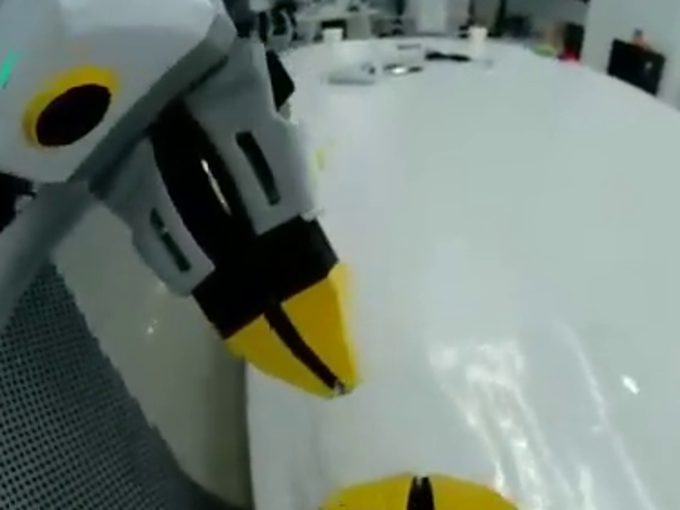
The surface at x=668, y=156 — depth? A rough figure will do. Its depth is about 48 cm.
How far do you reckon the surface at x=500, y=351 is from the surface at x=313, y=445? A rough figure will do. It comes to 13 cm.
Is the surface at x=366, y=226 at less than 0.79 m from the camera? yes
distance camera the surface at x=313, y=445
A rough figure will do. 20 cm from the camera.
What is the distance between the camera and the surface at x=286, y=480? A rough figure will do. I'd estimate 18 cm.
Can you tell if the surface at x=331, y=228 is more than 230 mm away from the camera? yes
